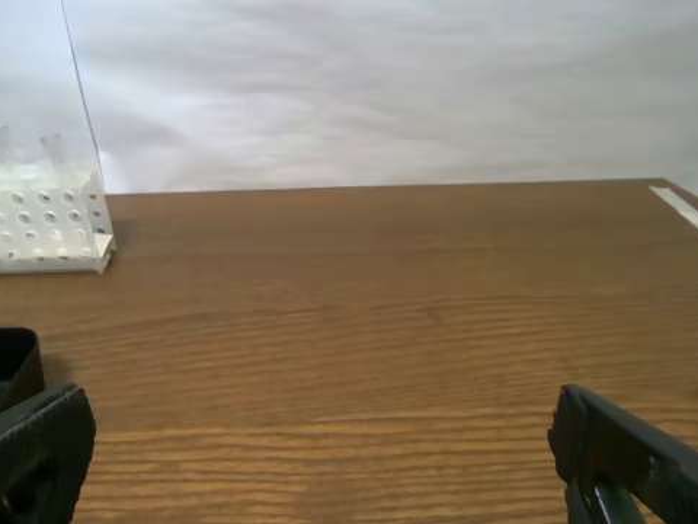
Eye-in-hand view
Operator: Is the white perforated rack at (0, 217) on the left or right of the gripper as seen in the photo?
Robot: left
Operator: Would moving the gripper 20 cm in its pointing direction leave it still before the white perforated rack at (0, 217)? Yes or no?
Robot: Yes
